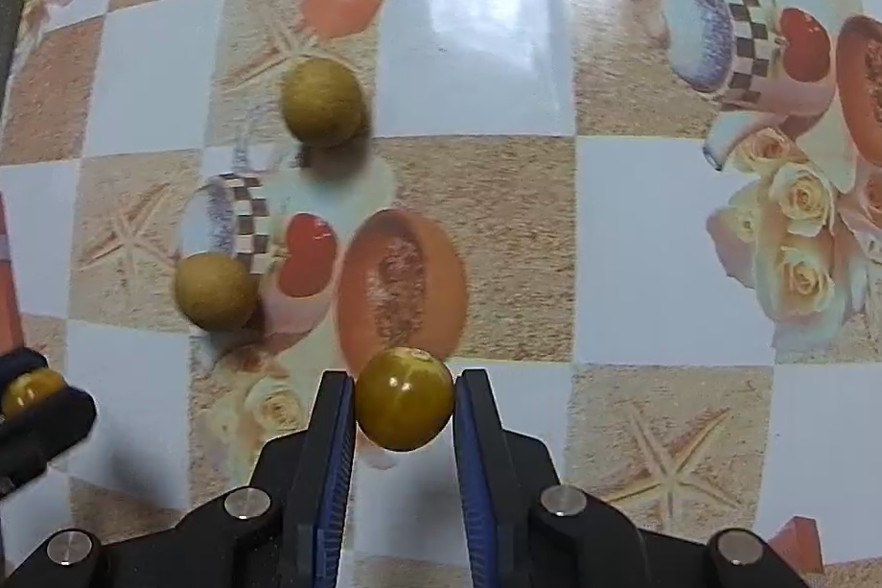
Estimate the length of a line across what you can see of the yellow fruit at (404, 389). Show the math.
Actual size ≈ 2.2 cm
Edge pixels: (404, 347), (404, 451)
Size in pixels = 451 - 347 = 104 px
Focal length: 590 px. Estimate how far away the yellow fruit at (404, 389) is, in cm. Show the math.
Depth = focal length · actual size / size in pixels = 590 · 2.2 / 104 = 12.5 cm
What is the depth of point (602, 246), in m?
0.162
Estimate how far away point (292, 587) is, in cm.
6.5
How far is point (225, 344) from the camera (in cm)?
19.0
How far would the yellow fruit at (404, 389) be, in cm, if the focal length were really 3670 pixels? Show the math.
Depth = focal length · actual size / size in pixels = 3670 · 2.2 / 104 = 77.6 cm
